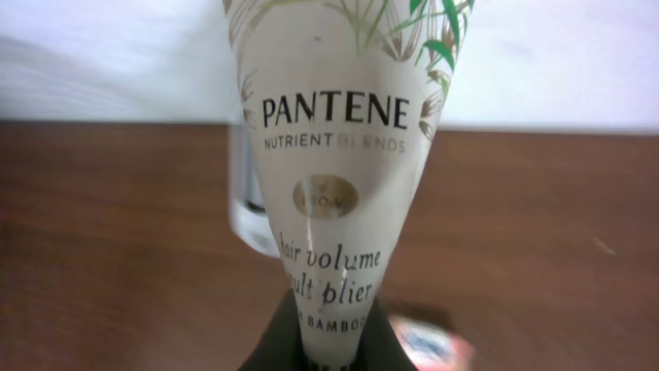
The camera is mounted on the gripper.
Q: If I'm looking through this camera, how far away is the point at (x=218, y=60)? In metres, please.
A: About 0.306 metres.
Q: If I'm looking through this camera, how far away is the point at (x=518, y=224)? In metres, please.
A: About 0.282 metres.
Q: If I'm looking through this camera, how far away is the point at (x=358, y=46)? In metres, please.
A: About 0.058 metres.
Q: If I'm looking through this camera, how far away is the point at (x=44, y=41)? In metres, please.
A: About 0.327 metres.
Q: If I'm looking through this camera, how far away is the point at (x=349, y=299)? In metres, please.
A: About 0.062 metres.
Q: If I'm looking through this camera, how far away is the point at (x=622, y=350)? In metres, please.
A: About 0.233 metres.
